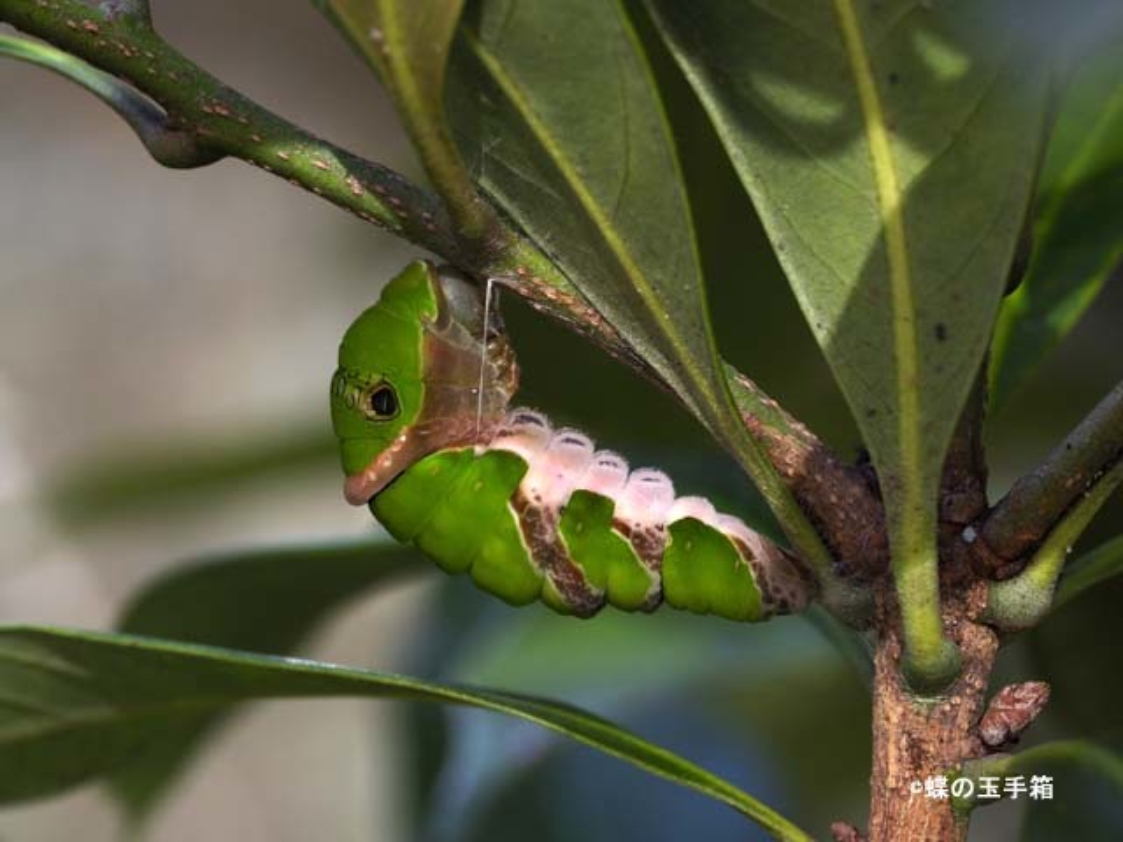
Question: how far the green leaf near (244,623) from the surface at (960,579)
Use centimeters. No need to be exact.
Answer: 8 centimeters

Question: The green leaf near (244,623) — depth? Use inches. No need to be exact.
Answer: 8 inches

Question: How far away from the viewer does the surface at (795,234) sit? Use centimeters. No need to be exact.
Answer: 15 centimeters

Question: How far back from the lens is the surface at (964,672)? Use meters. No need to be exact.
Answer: 0.15 meters

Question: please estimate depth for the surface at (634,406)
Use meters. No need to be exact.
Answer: 0.22 meters

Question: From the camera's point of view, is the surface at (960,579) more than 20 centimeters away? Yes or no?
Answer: No

